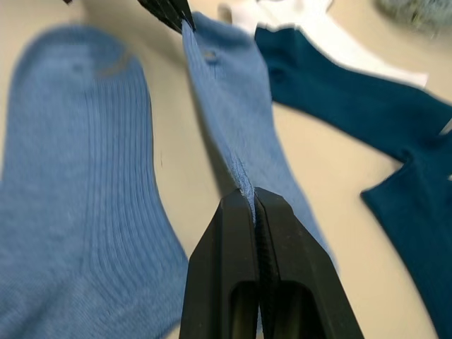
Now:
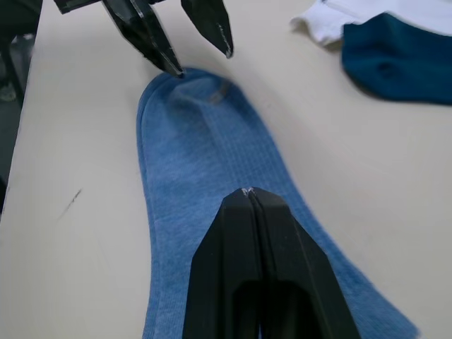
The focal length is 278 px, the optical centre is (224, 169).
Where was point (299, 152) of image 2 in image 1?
[177, 124]
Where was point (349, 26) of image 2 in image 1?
[262, 30]
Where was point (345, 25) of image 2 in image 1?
[258, 28]
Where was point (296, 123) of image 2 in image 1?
[185, 99]
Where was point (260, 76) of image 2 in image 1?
[170, 48]
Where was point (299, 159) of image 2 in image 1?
[173, 131]
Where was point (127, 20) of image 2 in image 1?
out of view
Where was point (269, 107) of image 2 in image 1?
[166, 78]
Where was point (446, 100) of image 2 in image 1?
[317, 115]
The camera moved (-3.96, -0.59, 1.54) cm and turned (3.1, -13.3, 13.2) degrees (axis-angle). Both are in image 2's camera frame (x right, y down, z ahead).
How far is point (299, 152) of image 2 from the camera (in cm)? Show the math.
Match in image 1: (177, 124)
Lens distortion: small
With the camera's turn undone = (177, 124) rotated by (-3.1, 13.3, -13.2) degrees = (234, 144)
Disparity in x = 234 − 299 = -65 px
Pixels from centre = 234 − 224 = 10 px
Depth = (focal length × move right − pixels from centre × move ahead) ÷ disparity = (278 × (-3.96) − 10 × 1.54) ÷ (-65) = (-1100.88 − 15.4) ÷ (-65) = -1116.28 ÷ (-65) = 17.2 cm
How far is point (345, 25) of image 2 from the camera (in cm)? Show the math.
Match in image 1: (258, 28)
Lens distortion: small
With the camera's turn undone = (258, 28) rotated by (-3.1, 13.3, -13.2) degrees = (291, 29)
Disparity in x = 291 − 345 = -54 px
Pixels from centre = 291 − 224 = 67 px
Depth = (focal length × move right − pixels from centre × move ahead) ÷ disparity = (278 × (-3.96) − 67 × 1.54) ÷ (-54) = (-1100.88 − 103.18) ÷ (-54) = -1204.06 ÷ (-54) = 22.3 cm
